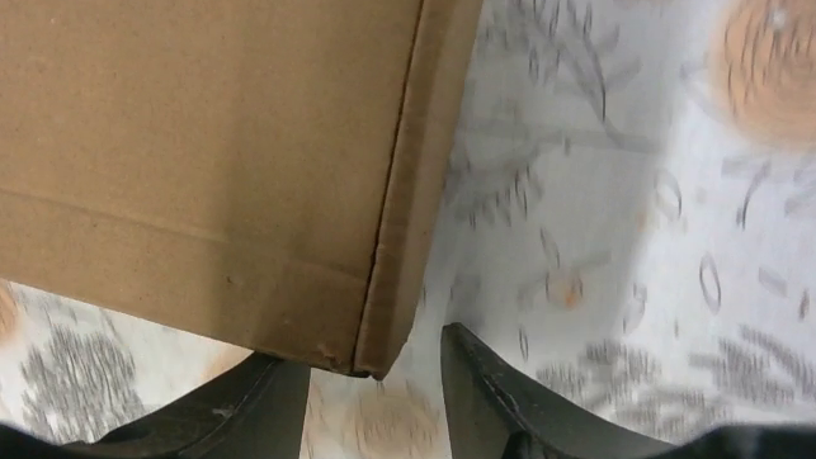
Checking alignment with the cardboard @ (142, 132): does the arm go left or right?
left

